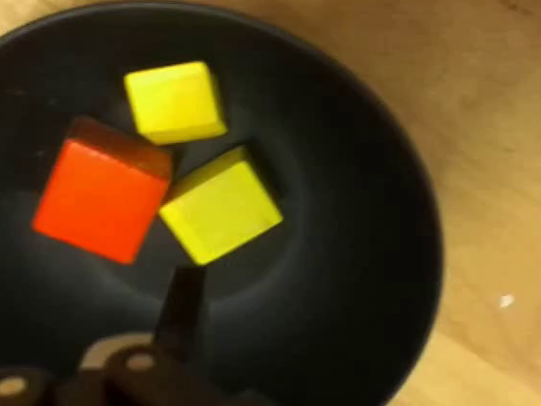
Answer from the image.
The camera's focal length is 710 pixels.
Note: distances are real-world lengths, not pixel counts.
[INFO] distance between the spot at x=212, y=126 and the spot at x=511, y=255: 5.4 in
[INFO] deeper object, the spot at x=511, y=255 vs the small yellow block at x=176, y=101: the spot at x=511, y=255
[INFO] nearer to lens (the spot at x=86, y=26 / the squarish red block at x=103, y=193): the spot at x=86, y=26
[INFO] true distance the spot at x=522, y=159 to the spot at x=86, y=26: 6.7 in
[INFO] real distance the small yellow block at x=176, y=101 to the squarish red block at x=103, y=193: 1.6 in
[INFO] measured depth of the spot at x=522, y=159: 10.9 in
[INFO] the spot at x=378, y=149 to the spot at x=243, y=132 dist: 2.4 in
